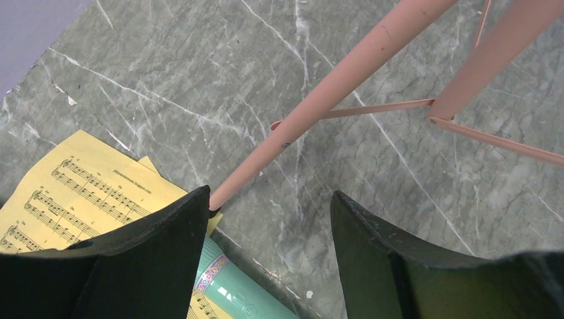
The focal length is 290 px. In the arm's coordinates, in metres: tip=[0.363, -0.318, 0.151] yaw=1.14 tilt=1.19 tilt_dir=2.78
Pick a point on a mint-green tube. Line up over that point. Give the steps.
Mint-green tube: pixel (224, 282)
Where the gripper would land: (297, 219)
Gap right in the picture ~ -0.059 m
Gap up in the picture ~ -0.054 m
Picture right, in the arm's axes = (cos(yaw), sin(yaw)) = (cos(1.14), sin(1.14)) = (0.418, 0.909)
Picture up, in the arm's axes = (-sin(yaw), cos(yaw)) = (-0.909, 0.418)
Move = gap right * picture right + gap up * picture up = -0.059 * (0.418, 0.909) + (-0.054) * (-0.909, 0.418) = (0.024, -0.076) m
Target = tip + move = (0.363, -0.318) + (0.024, -0.076) = (0.387, -0.394) m
Distance to move = sqrt(0.024**2 + (-0.076)**2) = 0.080 m
Already lined up (within 0.02 m)? 0.080 >= 0.02, so no
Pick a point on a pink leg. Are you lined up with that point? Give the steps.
Pink leg: pixel (414, 13)
Where the gripper would land: (297, 219)
Gap right in the picture ~ 0.062 m
Gap up in the picture ~ 0.050 m
Picture right, in the arm's axes = (cos(yaw), sin(yaw)) = (cos(1.14), sin(1.14)) = (0.418, 0.909)
Picture up, in the arm's axes = (-sin(yaw), cos(yaw)) = (-0.909, 0.418)
Move = gap right * picture right + gap up * picture up = 0.062 * (0.418, 0.909) + 0.050 * (-0.909, 0.418) = (-0.020, 0.077) m
Target = tip + move = (0.363, -0.318) + (-0.020, 0.077) = (0.343, -0.241) m
Distance to move = sqrt((-0.020)**2 + 0.077**2) = 0.080 m
Lined up (within 0.02 m)? 0.080 >= 0.02, so no
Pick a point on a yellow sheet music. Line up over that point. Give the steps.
Yellow sheet music: pixel (87, 191)
Where the gripper would land: (297, 219)
Gap right in the picture ~ -0.221 m
Gap up in the picture ~ 0.028 m
Picture right, in the arm's axes = (cos(yaw), sin(yaw)) = (cos(1.14), sin(1.14)) = (0.418, 0.909)
Picture up, in the arm's axes = (-sin(yaw), cos(yaw)) = (-0.909, 0.418)
Move = gap right * picture right + gap up * picture up = -0.221 * (0.418, 0.909) + 0.028 * (-0.909, 0.418) = (-0.118, -0.189) m
Target = tip + move = (0.363, -0.318) + (-0.118, -0.189) = (0.245, -0.507) m
Distance to move = sqrt((-0.118)**2 + (-0.189)**2) = 0.223 m
Already lined up (within 0.02 m)? 0.223 >= 0.02, so no
